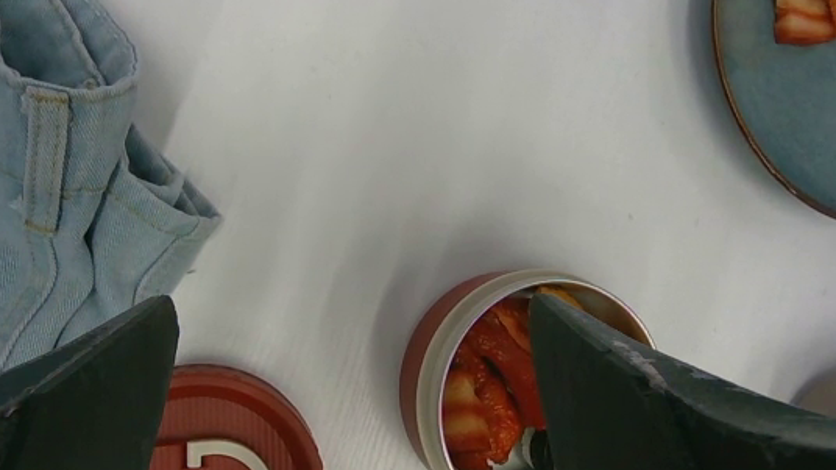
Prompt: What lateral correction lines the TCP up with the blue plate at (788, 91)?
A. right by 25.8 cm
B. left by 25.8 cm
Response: A

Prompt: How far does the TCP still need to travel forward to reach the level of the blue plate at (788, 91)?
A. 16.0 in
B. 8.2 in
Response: B

